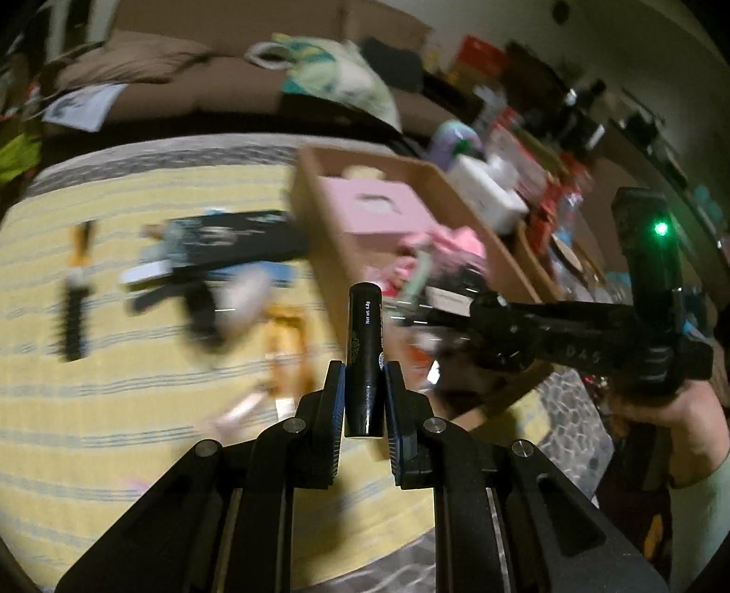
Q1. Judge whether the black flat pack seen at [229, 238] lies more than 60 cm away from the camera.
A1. Nope.

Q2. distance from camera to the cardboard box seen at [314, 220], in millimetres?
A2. 296 mm.

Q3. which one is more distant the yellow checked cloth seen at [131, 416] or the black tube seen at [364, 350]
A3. The yellow checked cloth.

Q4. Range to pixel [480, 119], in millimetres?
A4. 1586 mm.

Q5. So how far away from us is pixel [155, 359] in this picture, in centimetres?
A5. 20.2 cm.

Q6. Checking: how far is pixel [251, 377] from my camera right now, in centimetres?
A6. 23.4 cm.

